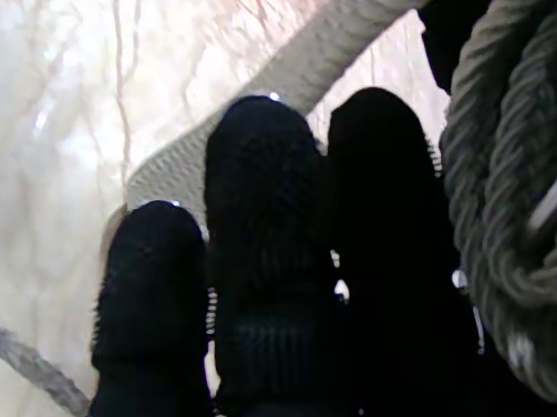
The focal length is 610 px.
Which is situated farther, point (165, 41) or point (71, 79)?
point (165, 41)

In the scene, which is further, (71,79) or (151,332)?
(71,79)

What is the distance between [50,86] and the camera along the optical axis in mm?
250

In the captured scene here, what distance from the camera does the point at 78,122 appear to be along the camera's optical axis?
0.256 metres

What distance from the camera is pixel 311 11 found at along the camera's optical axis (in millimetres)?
420

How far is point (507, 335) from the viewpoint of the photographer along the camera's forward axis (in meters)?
0.089

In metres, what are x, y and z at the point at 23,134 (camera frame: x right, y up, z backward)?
(-0.085, 0.026, -0.237)

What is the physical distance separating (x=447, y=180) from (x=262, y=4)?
30.5cm

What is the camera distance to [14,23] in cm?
24.4

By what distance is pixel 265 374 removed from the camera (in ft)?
0.284

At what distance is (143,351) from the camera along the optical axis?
104mm

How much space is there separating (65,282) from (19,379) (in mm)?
36

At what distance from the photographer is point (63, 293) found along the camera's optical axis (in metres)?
0.235

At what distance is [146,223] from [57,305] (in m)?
0.136

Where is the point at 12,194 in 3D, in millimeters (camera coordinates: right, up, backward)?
(-86, 5, -229)

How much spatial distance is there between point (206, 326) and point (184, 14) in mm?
240

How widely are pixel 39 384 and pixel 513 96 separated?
189mm

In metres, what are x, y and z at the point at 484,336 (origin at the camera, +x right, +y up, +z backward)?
(0.036, -0.022, -0.100)

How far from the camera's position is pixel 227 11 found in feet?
1.134

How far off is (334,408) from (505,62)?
0.058 m

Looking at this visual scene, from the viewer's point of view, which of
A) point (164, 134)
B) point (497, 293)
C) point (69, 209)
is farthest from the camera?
point (164, 134)

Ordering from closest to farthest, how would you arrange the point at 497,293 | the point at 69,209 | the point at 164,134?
the point at 497,293 → the point at 69,209 → the point at 164,134
